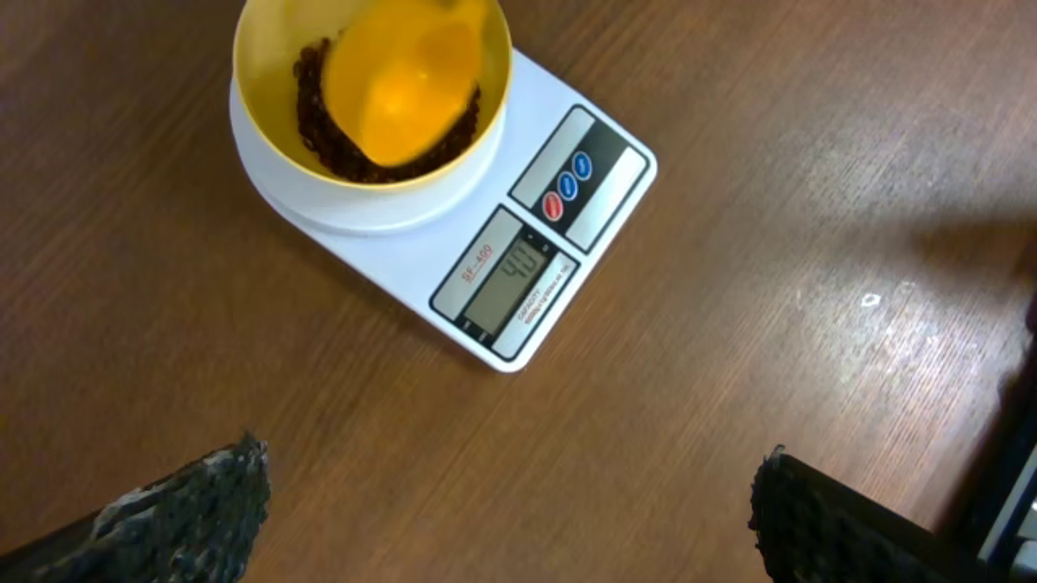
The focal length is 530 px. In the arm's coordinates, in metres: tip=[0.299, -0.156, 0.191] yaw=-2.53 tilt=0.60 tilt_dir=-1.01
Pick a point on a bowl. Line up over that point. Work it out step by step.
Bowl: at (282, 25)
Going straight down, the gripper lands at: (504, 405)
Gap right in the picture: about -0.104 m
Gap up in the picture: about 0.177 m
Picture right, in the arm's axes = (cos(yaw), sin(yaw)) = (cos(-2.53), sin(-2.53)) = (-0.819, -0.574)
Picture up, in the arm's axes = (-sin(yaw), cos(yaw)) = (0.574, -0.819)
Move = gap right * picture right + gap up * picture up = -0.104 * (-0.819, -0.574) + 0.177 * (0.574, -0.819) = (0.187, -0.085) m
Target = tip + move = (0.299, -0.156) + (0.187, -0.085) = (0.486, -0.241) m
Distance to move = sqrt(0.187^2 + (-0.085)^2) = 0.205 m
Lined up already (within 0.02 m)? 0.205 >= 0.02, so no
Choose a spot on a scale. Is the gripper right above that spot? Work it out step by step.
Scale: at (480, 248)
Going straight down, the gripper lands at: (504, 405)
Gap right in the picture: about -0.013 m
Gap up in the picture: about 0.084 m
Picture right, in the arm's axes = (cos(yaw), sin(yaw)) = (cos(-2.53), sin(-2.53)) = (-0.819, -0.574)
Picture up, in the arm's axes = (-sin(yaw), cos(yaw)) = (0.574, -0.819)
Move = gap right * picture right + gap up * picture up = -0.013 * (-0.819, -0.574) + 0.084 * (0.574, -0.819) = (0.059, -0.061) m
Target = tip + move = (0.299, -0.156) + (0.059, -0.061) = (0.358, -0.217) m
Distance to move = sqrt(0.059^2 + (-0.061)^2) = 0.085 m
Lined up (within 0.02 m)? 0.085 >= 0.02, so no
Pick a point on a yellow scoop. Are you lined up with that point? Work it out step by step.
Yellow scoop: at (405, 62)
Going straight down, the gripper lands at: (504, 405)
Gap right in the picture: about -0.046 m
Gap up in the picture: about 0.158 m
Picture right, in the arm's axes = (cos(yaw), sin(yaw)) = (cos(-2.53), sin(-2.53)) = (-0.819, -0.574)
Picture up, in the arm's axes = (-sin(yaw), cos(yaw)) = (0.574, -0.819)
Move = gap right * picture right + gap up * picture up = -0.046 * (-0.819, -0.574) + 0.158 * (0.574, -0.819) = (0.128, -0.103) m
Target = tip + move = (0.299, -0.156) + (0.128, -0.103) = (0.427, -0.259) m
Distance to move = sqrt(0.128^2 + (-0.103)^2) = 0.164 m
Lined up (within 0.02 m)? 0.164 >= 0.02, so no
